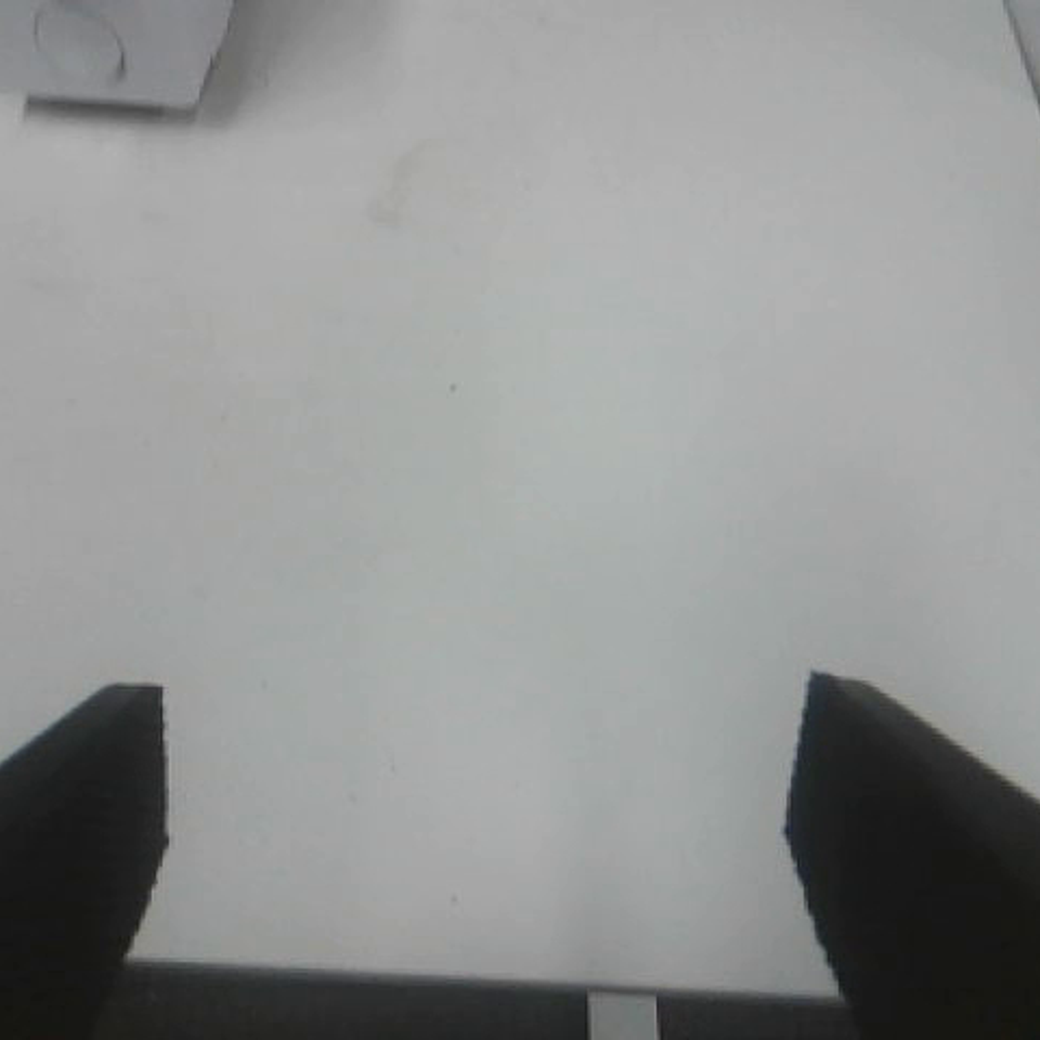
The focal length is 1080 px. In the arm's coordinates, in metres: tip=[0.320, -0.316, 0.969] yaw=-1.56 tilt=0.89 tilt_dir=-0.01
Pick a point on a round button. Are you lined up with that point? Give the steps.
Round button: at (74, 37)
Going straight down, the gripper lands at: (439, 980)
Offset right in the image: about -0.158 m
Offset up in the image: about 0.356 m
Image right, in the arm's axes = (cos(yaw), sin(yaw)) = (cos(-1.56), sin(-1.56)) = (0.011, -1.000)
Image up, in the arm's axes = (-sin(yaw), cos(yaw)) = (1.000, 0.011)
Move = offset right * image right + offset up * image up = -0.158 * (0.011, -1.000) + 0.356 * (1.000, 0.011) = (0.354, 0.162) m
Target = tip + move = (0.320, -0.316) + (0.354, 0.162) = (0.674, -0.154) m
Distance to move = sqrt(0.354^2 + 0.162^2) = 0.389 m
Lined up (within 0.02 m)? 0.389 >= 0.02, so no
